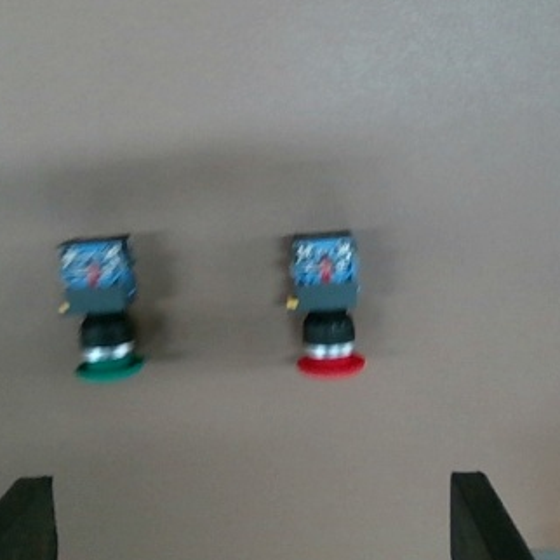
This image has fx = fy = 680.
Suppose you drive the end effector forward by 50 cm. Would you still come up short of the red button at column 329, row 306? No
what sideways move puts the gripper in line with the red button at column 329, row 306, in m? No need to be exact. It's 0.03 m right.
